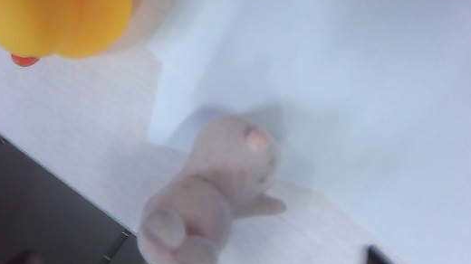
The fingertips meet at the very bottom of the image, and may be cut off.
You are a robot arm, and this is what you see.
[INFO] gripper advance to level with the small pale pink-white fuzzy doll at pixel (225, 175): 0.041 m.
